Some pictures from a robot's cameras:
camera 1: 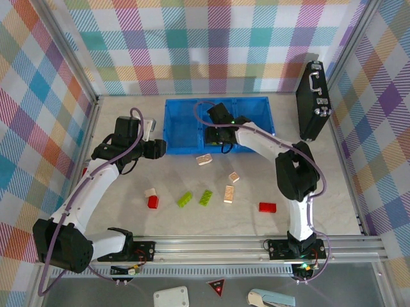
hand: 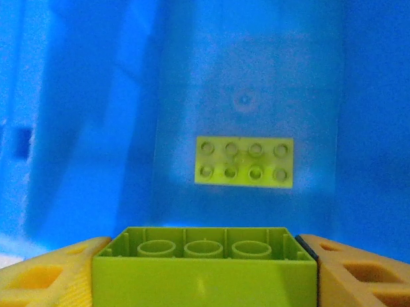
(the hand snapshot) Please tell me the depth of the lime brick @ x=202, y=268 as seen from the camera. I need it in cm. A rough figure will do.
7
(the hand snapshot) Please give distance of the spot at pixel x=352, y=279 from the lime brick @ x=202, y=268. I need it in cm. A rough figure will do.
4
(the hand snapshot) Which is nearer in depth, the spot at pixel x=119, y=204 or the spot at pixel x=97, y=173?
spot at pixel x=97, y=173
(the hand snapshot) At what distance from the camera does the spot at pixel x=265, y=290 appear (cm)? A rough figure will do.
7
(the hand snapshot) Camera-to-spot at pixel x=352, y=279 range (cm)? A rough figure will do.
6
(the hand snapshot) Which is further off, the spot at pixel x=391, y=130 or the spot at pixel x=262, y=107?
spot at pixel x=262, y=107
